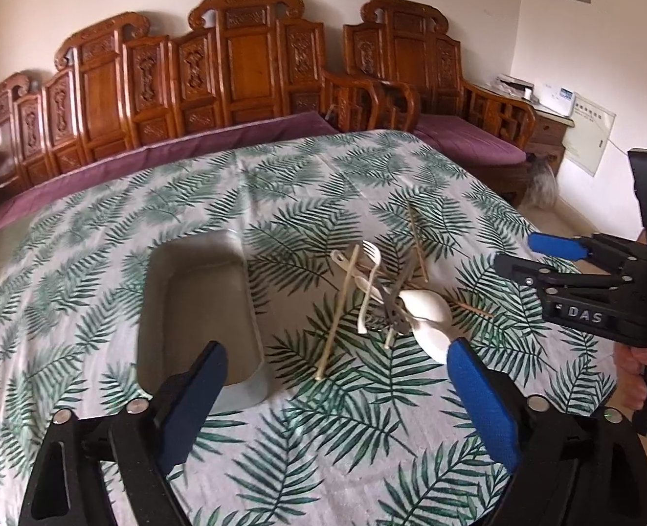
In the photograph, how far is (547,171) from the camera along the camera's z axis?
137.2cm

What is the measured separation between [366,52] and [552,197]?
1.374 metres

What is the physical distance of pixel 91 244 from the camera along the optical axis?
0.427m

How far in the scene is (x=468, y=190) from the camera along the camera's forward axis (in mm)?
561

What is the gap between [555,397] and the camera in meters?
0.237

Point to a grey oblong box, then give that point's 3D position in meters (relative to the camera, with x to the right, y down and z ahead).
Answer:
(197,300), at (-0.154, 0.046, 0.343)

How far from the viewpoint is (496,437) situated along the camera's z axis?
2.63 inches

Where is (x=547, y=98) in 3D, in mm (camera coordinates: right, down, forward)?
(1349, -1008, 1239)

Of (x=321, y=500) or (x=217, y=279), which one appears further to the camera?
(x=217, y=279)

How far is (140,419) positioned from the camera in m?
0.066

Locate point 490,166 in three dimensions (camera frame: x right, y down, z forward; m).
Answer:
(0.661, -0.384, 1.020)

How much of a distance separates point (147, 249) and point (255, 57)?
3.597 feet

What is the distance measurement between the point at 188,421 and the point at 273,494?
181 mm

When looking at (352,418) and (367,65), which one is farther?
(367,65)

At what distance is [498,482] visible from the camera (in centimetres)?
18.3

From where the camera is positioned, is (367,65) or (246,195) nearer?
(246,195)

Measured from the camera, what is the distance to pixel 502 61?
4.553ft

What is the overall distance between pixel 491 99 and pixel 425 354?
1.466 m
